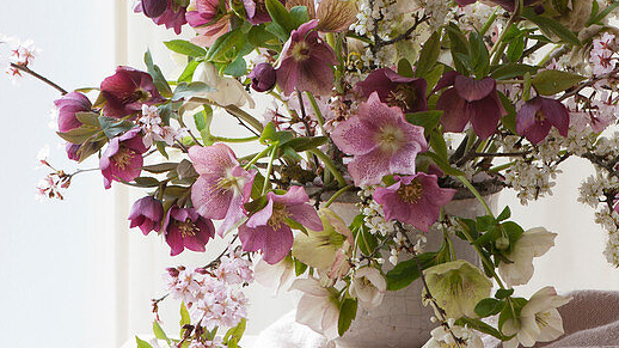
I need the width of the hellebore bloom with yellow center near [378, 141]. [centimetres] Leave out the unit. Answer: 6
